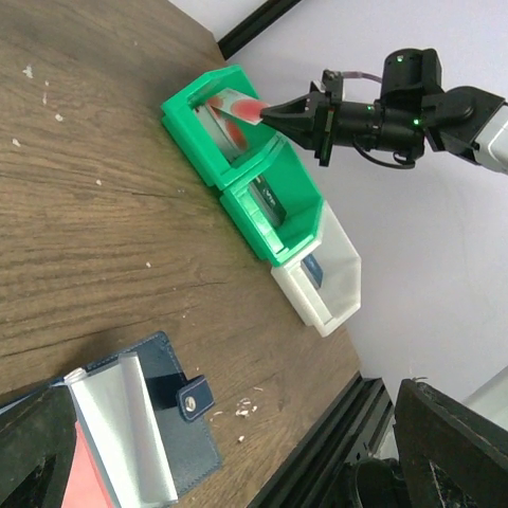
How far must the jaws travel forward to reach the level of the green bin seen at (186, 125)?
42.9 centimeters.
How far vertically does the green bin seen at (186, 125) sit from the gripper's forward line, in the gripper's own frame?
Up: 0.9 centimeters.
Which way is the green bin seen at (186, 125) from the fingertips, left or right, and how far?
Left: 5.5 centimeters.
